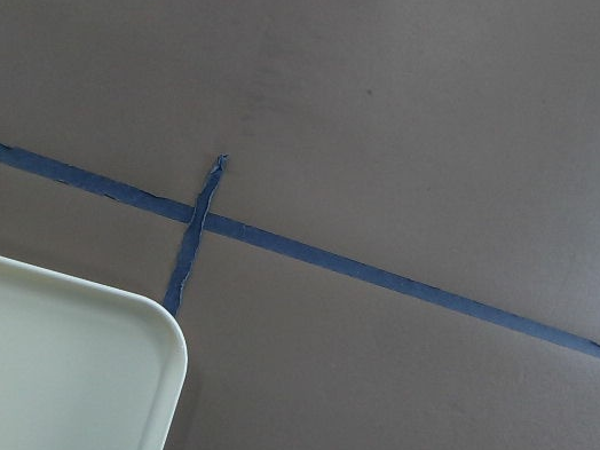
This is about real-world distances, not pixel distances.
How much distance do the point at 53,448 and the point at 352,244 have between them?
0.626 feet

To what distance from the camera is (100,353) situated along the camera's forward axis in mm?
266

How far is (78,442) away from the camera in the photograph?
259mm

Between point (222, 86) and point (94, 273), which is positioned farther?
point (222, 86)

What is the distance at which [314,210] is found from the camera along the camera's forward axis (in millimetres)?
316

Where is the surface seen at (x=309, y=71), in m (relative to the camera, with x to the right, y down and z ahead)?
(0.006, -0.093, 0.324)

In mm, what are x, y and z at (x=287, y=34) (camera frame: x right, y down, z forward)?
(-7, -115, 322)

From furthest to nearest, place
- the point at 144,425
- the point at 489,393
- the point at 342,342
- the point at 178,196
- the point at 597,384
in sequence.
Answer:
the point at 597,384, the point at 489,393, the point at 342,342, the point at 178,196, the point at 144,425

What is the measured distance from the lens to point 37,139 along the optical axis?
27.0cm

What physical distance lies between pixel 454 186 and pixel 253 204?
13.6 cm

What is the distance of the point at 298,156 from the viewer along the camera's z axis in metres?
0.32

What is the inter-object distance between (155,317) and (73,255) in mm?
52

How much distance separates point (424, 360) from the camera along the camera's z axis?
330 millimetres

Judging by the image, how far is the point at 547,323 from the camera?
14.33 inches

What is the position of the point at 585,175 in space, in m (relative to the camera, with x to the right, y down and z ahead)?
(0.207, -0.036, 0.389)

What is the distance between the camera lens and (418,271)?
33.5 centimetres

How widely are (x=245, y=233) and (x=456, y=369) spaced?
160mm

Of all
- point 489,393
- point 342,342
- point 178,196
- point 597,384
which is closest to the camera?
point 178,196

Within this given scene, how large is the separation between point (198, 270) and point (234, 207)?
0.04m

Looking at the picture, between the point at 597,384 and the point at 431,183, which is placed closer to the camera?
the point at 431,183

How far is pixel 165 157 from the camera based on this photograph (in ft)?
0.95

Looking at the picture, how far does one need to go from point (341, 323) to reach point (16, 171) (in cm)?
19.3

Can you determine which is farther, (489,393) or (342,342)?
(489,393)
